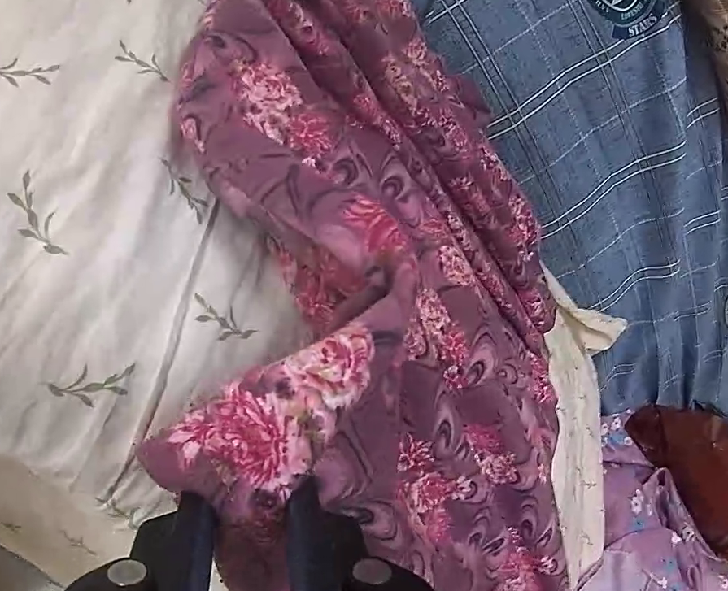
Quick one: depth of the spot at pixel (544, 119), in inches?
About 22.0 in.
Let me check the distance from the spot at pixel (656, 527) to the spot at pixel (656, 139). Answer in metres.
Estimated: 0.536 m.
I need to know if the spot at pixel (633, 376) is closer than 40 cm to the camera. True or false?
False.
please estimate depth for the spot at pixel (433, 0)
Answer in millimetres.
About 473 mm.
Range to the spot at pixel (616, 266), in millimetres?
About 671 mm from the camera.
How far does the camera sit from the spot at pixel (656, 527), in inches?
23.6 in from the camera.
